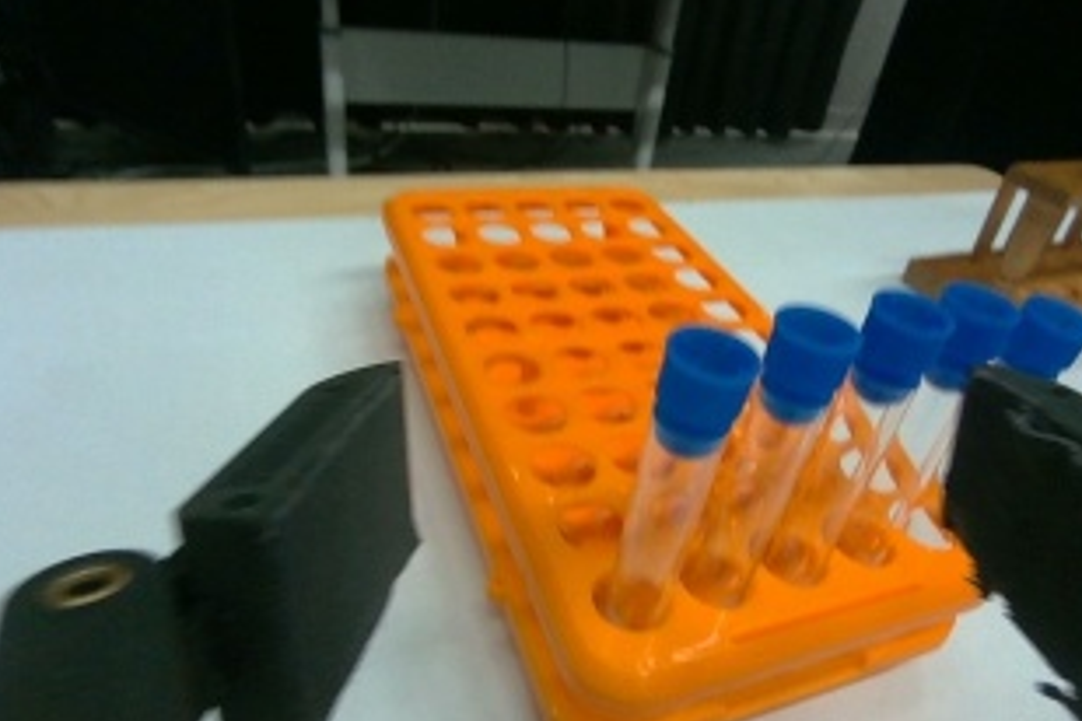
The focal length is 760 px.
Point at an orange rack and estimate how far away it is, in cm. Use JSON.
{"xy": [544, 278], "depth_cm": 28.4}
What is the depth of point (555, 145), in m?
2.26
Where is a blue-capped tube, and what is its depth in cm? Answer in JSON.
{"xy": [814, 341], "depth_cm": 14.3}
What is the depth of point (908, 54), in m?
1.50
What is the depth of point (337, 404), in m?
0.09
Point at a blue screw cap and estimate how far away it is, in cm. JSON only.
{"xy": [905, 327], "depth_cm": 15.1}
